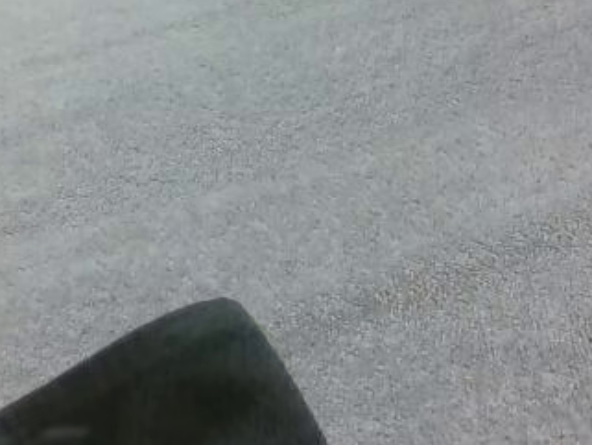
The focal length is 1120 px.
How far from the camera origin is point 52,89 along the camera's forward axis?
43.5 cm

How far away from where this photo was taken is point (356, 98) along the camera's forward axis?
41.2 cm

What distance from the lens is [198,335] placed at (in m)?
0.333

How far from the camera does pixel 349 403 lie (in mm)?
326

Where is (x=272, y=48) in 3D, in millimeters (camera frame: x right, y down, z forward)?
(-9, -68, 439)

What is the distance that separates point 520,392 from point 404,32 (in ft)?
0.559

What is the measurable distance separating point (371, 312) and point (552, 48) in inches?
5.51

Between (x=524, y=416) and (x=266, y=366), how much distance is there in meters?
0.075

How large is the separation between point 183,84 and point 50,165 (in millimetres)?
60

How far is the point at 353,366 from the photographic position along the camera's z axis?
334 millimetres

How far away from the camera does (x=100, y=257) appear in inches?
14.53

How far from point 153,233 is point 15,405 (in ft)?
0.250

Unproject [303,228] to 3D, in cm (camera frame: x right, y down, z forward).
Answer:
(0.2, 0.2, 37.0)

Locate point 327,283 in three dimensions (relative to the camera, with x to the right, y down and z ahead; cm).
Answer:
(1.0, 1.9, 35.4)

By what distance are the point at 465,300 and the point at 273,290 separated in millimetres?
60

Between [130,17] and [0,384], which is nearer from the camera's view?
[0,384]

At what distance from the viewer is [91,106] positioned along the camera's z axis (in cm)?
42.6

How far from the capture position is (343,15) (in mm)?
449

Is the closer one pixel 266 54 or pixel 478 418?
pixel 478 418

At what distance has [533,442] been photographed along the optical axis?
12.25 inches
